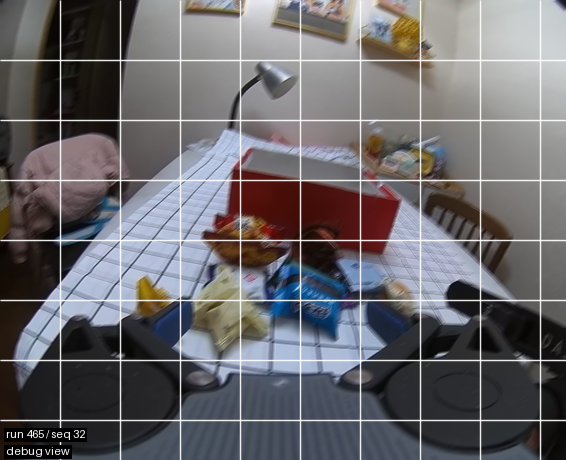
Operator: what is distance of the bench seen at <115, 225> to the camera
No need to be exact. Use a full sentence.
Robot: Looking through the camera, the bench seen at <115, 225> is about 15 inches away.
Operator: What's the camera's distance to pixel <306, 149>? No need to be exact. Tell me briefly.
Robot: Measured from the camera, pixel <306, 149> is 47 inches away.
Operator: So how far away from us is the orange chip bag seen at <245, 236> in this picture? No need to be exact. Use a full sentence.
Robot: The distance from the camera to the orange chip bag seen at <245, 236> is 13 inches.
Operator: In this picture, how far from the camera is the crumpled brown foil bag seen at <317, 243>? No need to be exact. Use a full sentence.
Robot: In this image, the depth of the crumpled brown foil bag seen at <317, 243> is roughly 14 inches.
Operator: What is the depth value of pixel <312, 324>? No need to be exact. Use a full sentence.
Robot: In this image, the depth of pixel <312, 324> is roughly 11 inches.
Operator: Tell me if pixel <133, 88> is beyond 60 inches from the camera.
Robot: No
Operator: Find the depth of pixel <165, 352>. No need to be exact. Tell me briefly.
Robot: From the lens, pixel <165, 352> is about 3 inches away.
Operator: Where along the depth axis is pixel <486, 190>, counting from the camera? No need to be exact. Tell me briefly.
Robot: Pixel <486, 190> is at a depth of 41 inches.
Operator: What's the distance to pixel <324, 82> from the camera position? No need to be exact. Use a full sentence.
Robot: From the viewpoint of this photo, pixel <324, 82> is 47 inches away.
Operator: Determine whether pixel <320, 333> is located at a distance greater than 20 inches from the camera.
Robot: No
